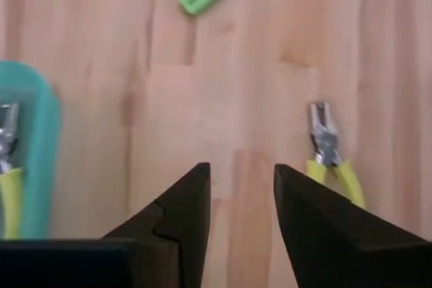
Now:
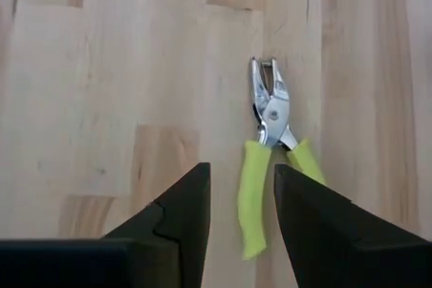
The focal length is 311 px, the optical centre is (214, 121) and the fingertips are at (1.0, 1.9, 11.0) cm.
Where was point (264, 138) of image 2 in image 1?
[321, 160]
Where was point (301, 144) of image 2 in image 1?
[345, 163]
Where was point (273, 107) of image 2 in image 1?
[326, 137]
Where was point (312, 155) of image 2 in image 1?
[352, 171]
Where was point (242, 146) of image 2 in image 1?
[304, 164]
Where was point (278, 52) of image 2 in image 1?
[328, 97]
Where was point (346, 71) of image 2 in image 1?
[374, 107]
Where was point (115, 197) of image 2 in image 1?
[221, 204]
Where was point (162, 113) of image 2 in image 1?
[251, 141]
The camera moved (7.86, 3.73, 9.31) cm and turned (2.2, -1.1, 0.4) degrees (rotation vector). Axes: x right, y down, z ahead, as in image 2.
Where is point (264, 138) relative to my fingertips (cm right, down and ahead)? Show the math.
Match in image 1: (321, 160)
Lens distortion: small
With the camera's turn undone = (321, 160) rotated by (-2.2, 1.1, -0.4) degrees = (329, 172)
Parallax in x = 329 - 264 = 65 px
Pixels from centre = 329 - 214 = 115 px
Depth = (focal length · move right - pixels from centre · move ahead) / parallax = (311 · 7.86 - 115 · 9.31) / 65 = (2444.46 - 1070.65) / 65 = 1373.81 / 65 = 21.1 cm
Right of the camera = (x - centre x) · depth / focal length = (264 - 214) · 21.1 / 311 = 3.4 cm
Down from the camera = (y - centre y) · depth / focal length = (138 - 121) · 21.1 / 311 = 1.2 cm
From the fingertips = (right, down, depth) - fingertips = (3.4, 1.2, 21.1) - (1.0, 1.9, 11.0) = (2.4, -0.7, 10.1) cm
Between the fingers? no
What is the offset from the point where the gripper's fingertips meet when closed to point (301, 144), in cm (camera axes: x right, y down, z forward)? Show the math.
Match in image 1: (345, 163)
Lens distortion: small
With the camera's turn undone = (345, 163) rotated by (-2.2, 1.1, -0.4) degrees = (353, 175)
Parallax in x = 353 - 301 = 52 px
Pixels from centre = 353 - 214 = 139 px
Depth = (focal length · move right - pixels from centre · move ahead) / parallax = (311 · 7.86 - 139 · 9.31) / 52 = (2444.46 - 1294.09) / 52 = 1150.37 / 52 = 22.1 cm
Right of the camera = (x - centre x) · depth / focal length = (301 - 214) · 22.1 / 311 = 6.2 cm
Down from the camera = (y - centre y) · depth / focal length = (144 - 121) · 22.1 / 311 = 1.6 cm
From the fingertips = (right, down, depth) - fingertips = (6.2, 1.6, 22.1) - (1.0, 1.9, 11.0) = (5.2, -0.3, 11.1) cm
Between the fingers? no
